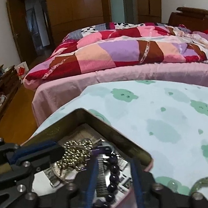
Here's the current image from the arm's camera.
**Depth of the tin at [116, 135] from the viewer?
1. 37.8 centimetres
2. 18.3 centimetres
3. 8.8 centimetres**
2

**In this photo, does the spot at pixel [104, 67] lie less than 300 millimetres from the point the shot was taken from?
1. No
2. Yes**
1

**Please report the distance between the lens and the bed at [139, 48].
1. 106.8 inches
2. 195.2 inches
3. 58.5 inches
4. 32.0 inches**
4

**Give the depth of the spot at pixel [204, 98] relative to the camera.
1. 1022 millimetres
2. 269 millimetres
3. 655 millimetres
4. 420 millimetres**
2

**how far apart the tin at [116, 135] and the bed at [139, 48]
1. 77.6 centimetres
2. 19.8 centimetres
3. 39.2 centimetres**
1

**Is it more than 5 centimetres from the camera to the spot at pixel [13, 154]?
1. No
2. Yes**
2

